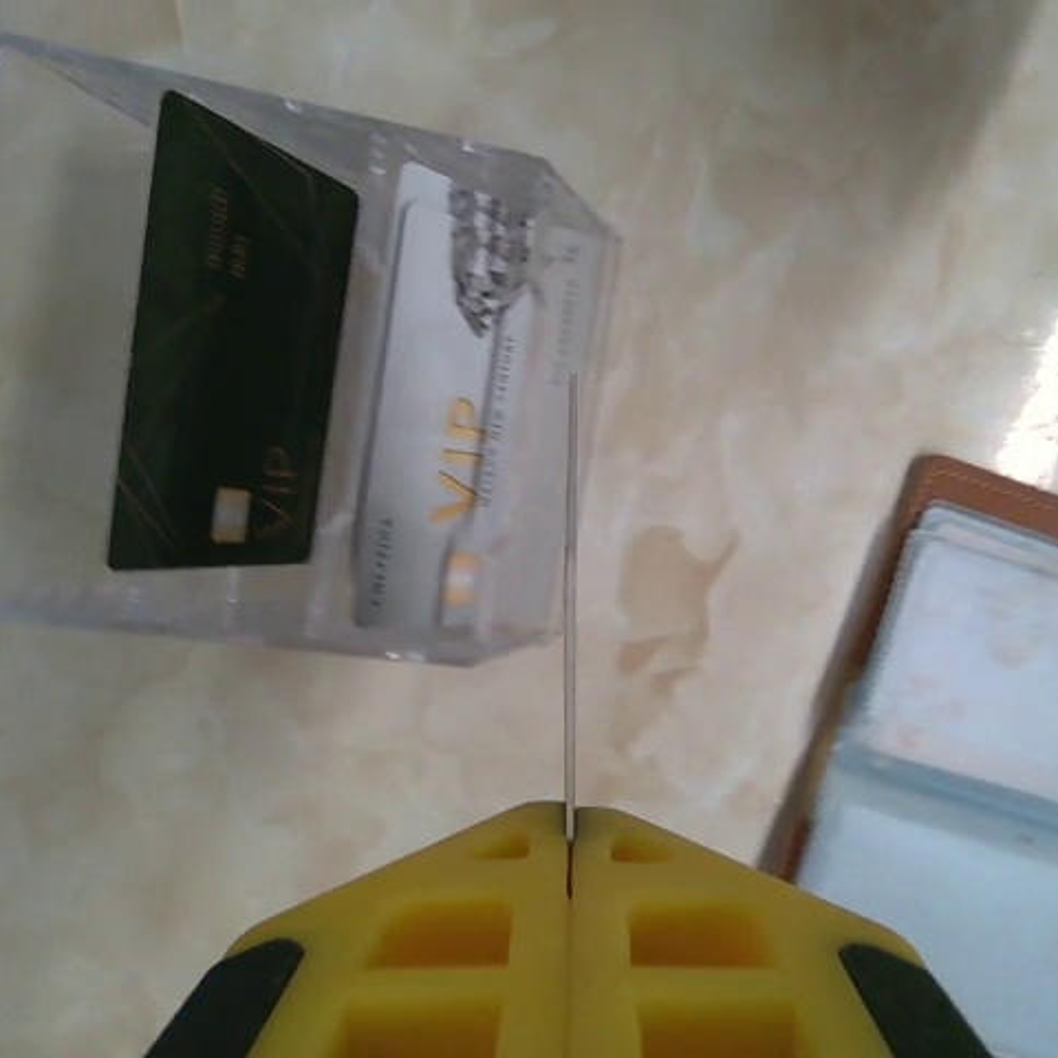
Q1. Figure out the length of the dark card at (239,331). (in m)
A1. It comes to about 0.083 m.

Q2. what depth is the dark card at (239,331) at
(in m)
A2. 0.168 m or so.

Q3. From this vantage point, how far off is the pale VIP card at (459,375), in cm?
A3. 18.4 cm, roughly.

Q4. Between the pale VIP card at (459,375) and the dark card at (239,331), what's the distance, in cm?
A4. My estimate is 4.4 cm.

